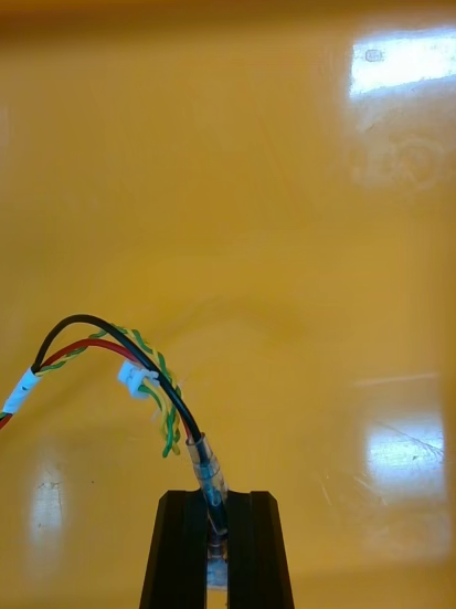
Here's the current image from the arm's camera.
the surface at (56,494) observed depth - 17.8 cm
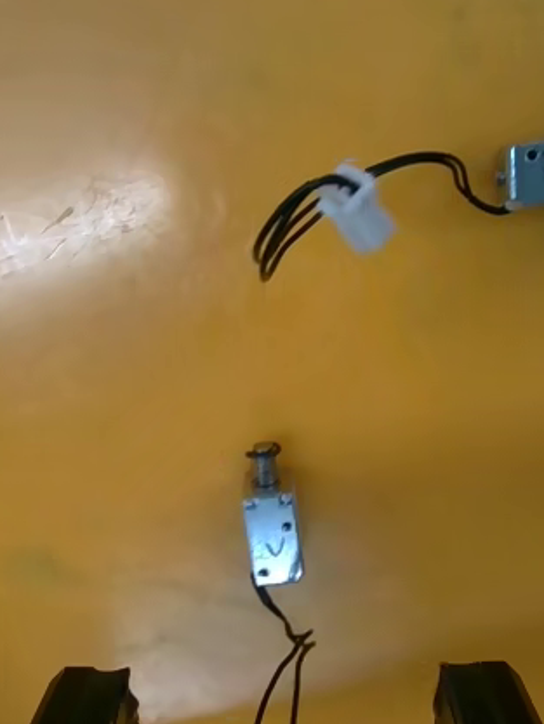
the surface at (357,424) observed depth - 13.7 cm
